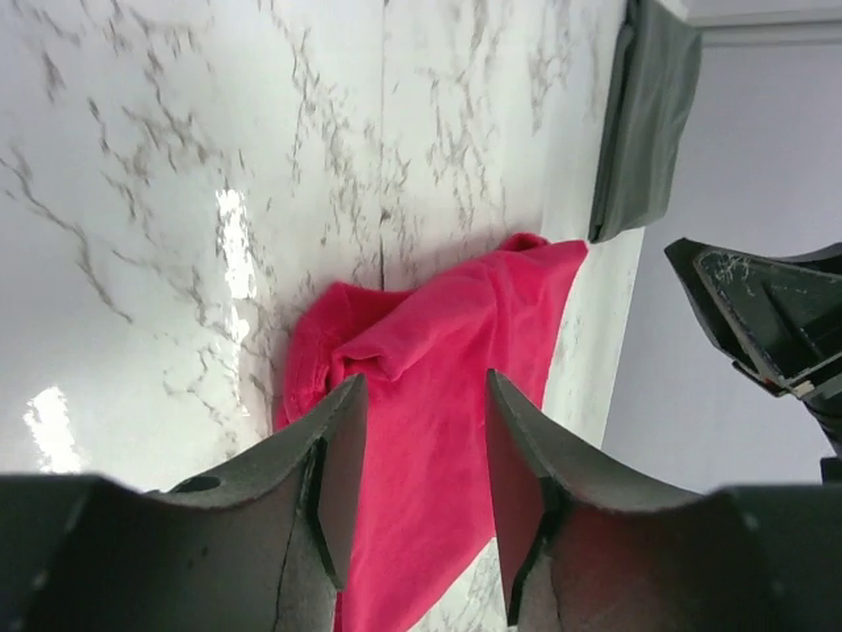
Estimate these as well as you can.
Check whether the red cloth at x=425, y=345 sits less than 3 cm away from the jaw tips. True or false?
false
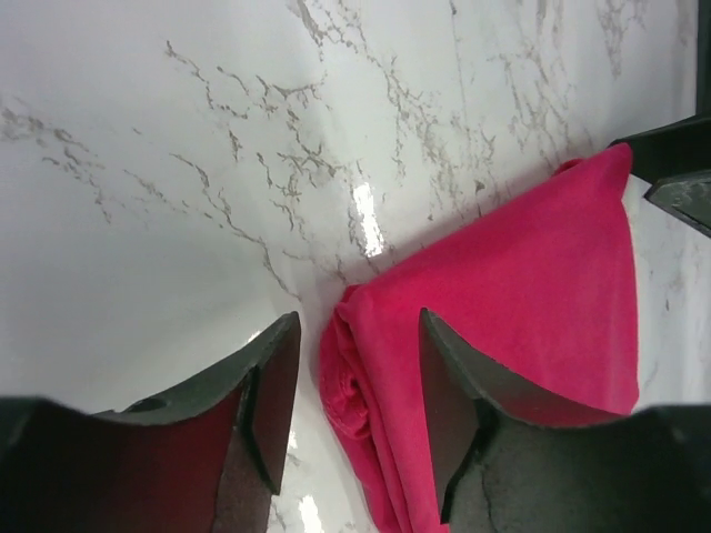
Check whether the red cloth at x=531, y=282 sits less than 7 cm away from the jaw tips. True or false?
false
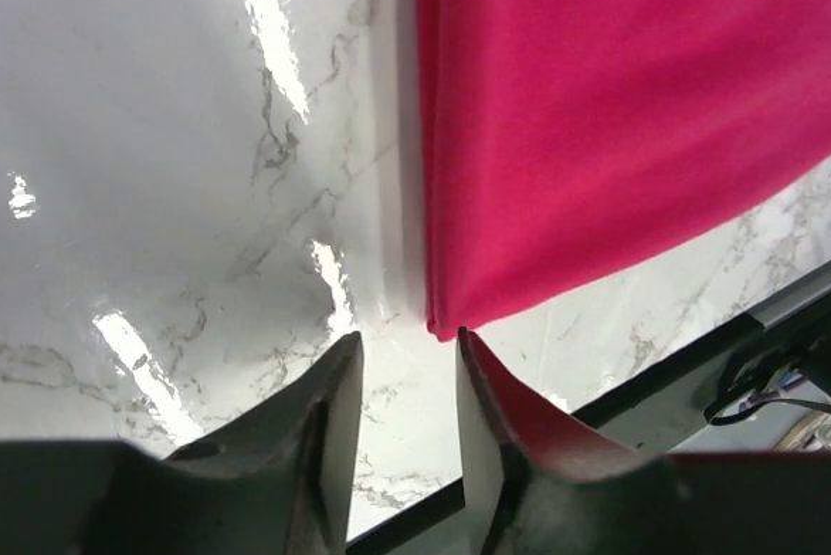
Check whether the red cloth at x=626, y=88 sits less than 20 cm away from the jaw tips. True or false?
true
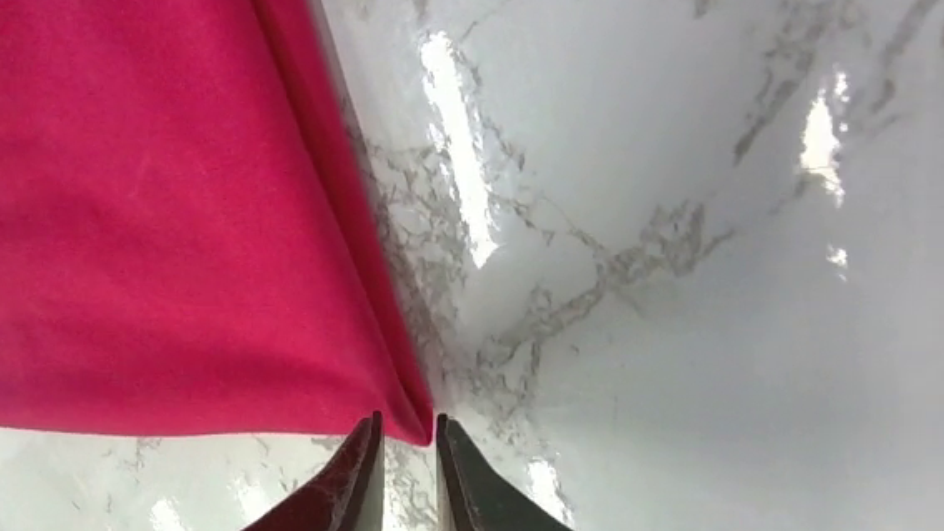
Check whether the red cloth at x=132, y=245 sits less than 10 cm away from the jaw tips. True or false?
true
